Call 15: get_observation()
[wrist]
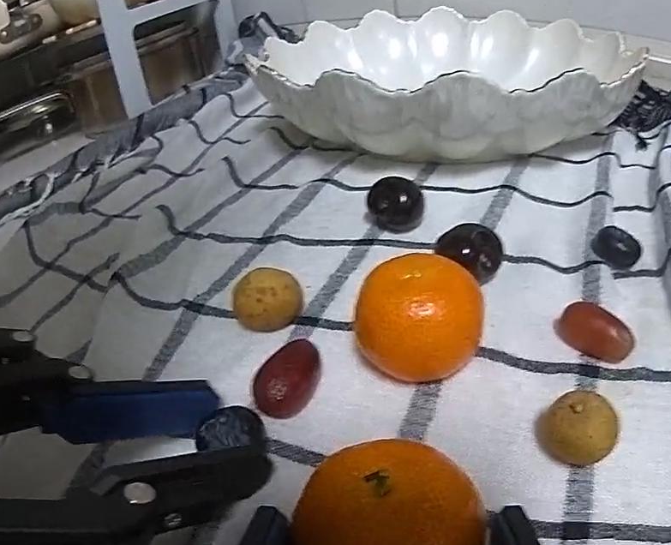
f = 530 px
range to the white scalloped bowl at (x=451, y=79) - 23.6 cm
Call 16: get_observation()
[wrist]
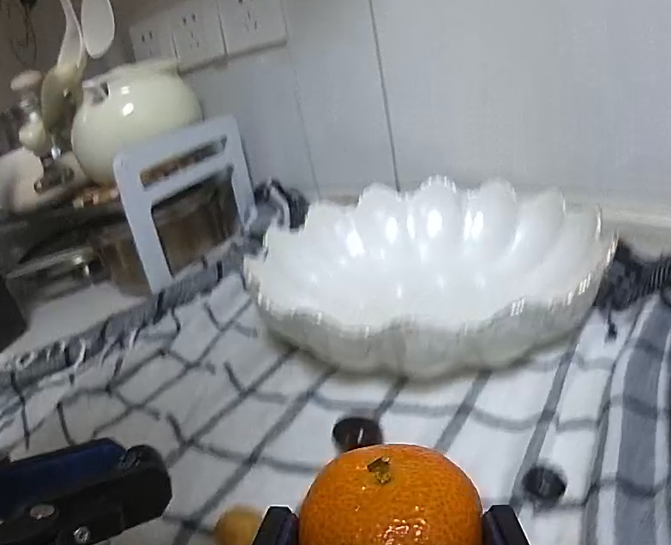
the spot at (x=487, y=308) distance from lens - 40.0 cm
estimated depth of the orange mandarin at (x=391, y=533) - 9.5 cm
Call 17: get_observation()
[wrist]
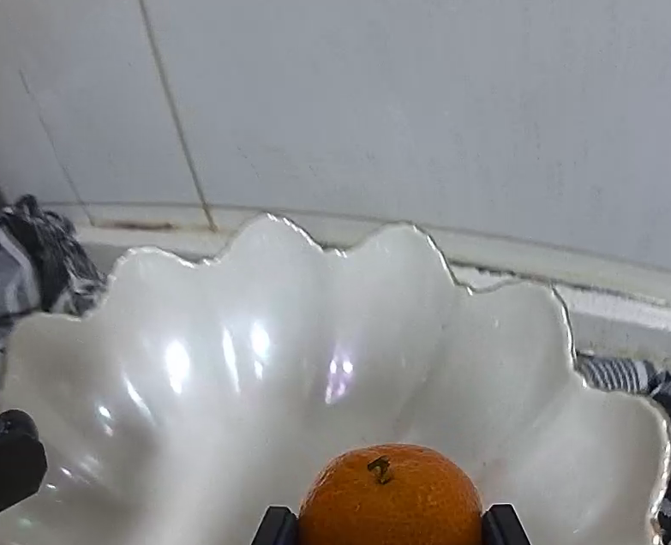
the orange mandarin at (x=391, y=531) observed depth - 9.5 cm
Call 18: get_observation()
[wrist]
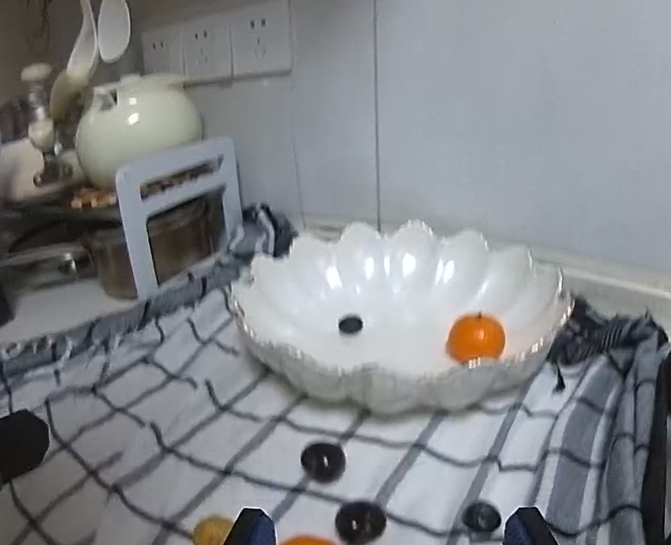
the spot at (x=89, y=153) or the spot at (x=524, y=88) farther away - The spot at (x=89, y=153)
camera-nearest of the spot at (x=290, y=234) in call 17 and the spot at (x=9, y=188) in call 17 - The spot at (x=290, y=234) in call 17
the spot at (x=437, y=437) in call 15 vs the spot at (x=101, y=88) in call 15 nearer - The spot at (x=437, y=437) in call 15
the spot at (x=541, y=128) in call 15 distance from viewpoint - 26.9 cm
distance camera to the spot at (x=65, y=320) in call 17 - 21.7 cm
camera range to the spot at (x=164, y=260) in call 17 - 23.0 cm
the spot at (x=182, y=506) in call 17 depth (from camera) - 19.9 cm
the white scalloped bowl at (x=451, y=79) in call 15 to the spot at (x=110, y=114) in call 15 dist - 40.3 cm
